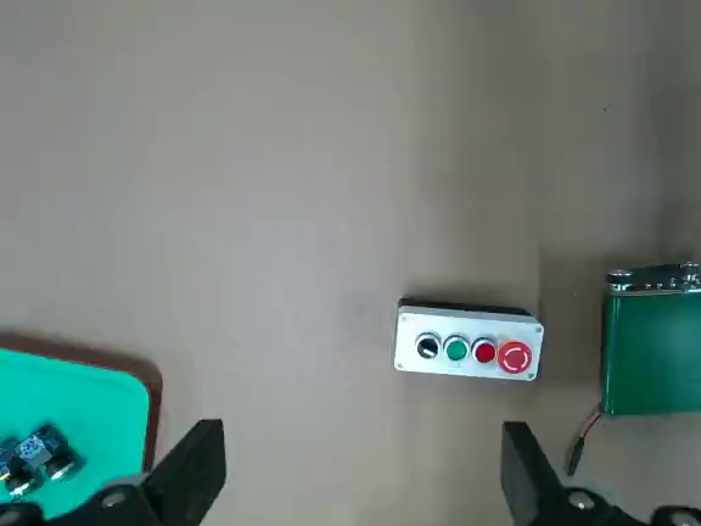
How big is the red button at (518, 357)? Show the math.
Actual size ≈ 3.7 cm
Opposite edges: (498, 357), (531, 357)
Size in pixels = 531 − 498 = 33 px
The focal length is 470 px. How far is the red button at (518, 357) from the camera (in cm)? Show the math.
Distance = focal length × actual size / size in pixels = 470 × 3.7 / 33 = 52.7 cm
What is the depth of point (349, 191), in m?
0.58
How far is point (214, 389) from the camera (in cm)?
63.2
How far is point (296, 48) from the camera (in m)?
0.55
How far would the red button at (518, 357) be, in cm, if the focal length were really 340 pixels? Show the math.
Distance = focal length × actual size / size in pixels = 340 × 3.7 / 33 = 38.1 cm
